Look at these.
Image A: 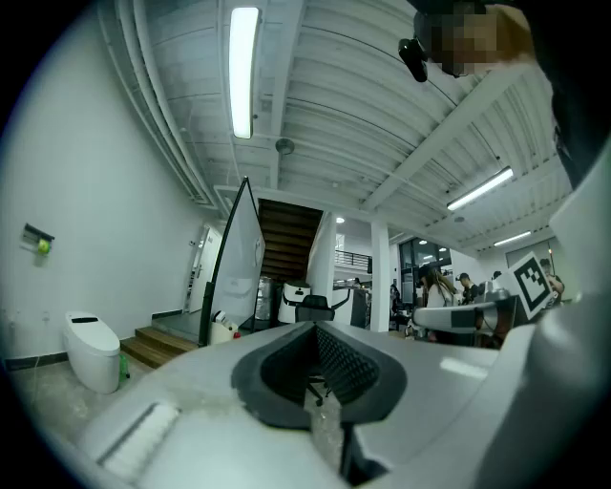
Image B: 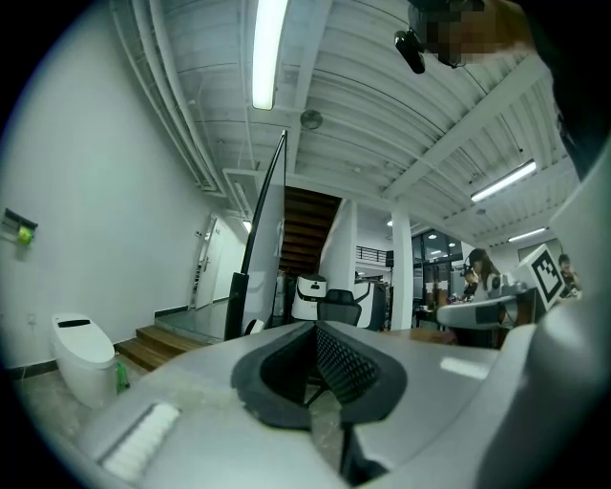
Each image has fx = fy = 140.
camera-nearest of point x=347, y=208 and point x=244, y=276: point x=244, y=276
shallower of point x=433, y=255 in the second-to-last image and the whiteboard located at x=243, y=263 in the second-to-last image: whiteboard located at x=243, y=263 in the second-to-last image
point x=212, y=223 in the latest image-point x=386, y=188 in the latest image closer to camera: point x=386, y=188 in the latest image
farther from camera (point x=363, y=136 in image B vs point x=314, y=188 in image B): point x=314, y=188 in image B
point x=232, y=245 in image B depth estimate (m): 4.06
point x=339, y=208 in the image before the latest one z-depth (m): 2.46
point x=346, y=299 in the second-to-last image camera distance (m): 2.44
